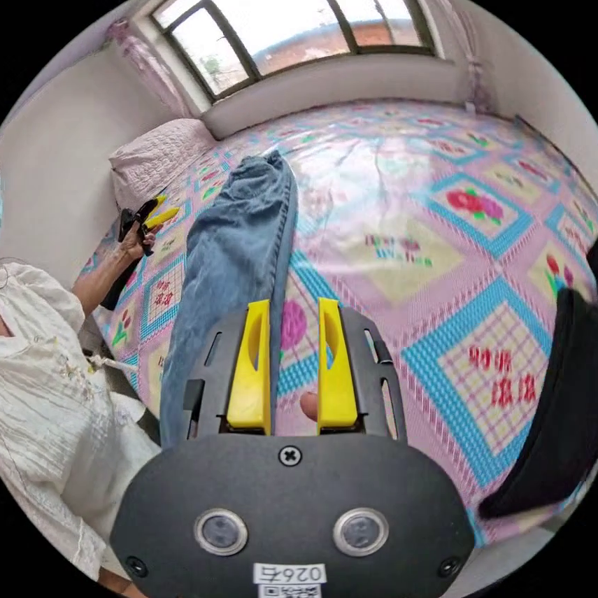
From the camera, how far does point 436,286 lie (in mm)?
250

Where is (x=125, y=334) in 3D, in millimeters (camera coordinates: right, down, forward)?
(-545, 107, 469)

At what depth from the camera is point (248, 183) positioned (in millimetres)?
541

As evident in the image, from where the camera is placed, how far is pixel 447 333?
215 mm

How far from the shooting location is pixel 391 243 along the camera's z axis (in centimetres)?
31.1

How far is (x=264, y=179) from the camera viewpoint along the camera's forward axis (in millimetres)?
541

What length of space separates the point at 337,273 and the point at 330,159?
45.9cm

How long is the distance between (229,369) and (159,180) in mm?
1845

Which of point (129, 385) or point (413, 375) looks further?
point (129, 385)

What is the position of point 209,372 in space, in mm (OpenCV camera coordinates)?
(-36, 29, 72)

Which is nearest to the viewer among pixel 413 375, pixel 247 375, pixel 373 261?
pixel 247 375

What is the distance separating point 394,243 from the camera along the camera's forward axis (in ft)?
1.016

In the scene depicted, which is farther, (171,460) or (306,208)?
(306,208)

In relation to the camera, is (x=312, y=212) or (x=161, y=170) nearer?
(x=312, y=212)

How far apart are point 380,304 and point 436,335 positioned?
0.089 metres

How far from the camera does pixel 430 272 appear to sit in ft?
0.864

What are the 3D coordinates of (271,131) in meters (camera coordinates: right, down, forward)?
(-0.178, -1.095, 1.011)

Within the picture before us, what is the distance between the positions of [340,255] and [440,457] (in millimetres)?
333

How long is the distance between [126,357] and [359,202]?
2.377 ft

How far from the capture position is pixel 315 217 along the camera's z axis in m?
0.406

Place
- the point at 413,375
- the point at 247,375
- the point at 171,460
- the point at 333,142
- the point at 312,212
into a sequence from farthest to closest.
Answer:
the point at 333,142, the point at 312,212, the point at 413,375, the point at 247,375, the point at 171,460

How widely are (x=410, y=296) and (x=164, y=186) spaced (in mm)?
1834

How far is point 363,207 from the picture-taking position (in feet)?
1.239
